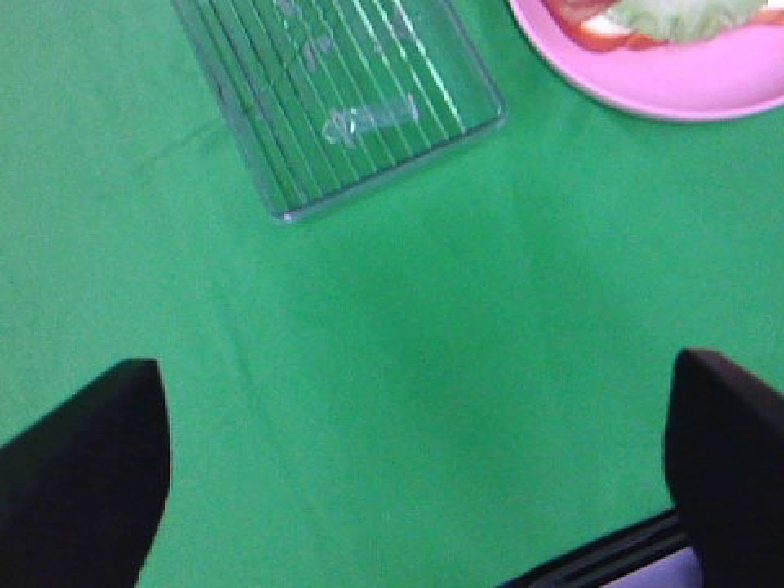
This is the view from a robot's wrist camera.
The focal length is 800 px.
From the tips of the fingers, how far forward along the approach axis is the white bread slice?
34.7 cm

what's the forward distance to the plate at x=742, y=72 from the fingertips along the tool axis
34.8 cm

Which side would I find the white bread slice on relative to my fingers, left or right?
right

